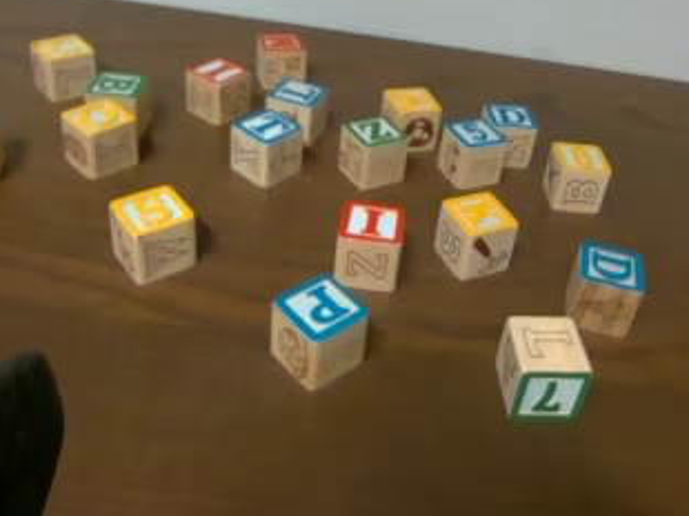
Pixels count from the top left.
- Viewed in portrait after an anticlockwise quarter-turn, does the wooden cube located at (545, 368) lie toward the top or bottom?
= top
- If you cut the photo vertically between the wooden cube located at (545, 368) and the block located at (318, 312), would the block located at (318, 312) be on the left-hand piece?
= yes
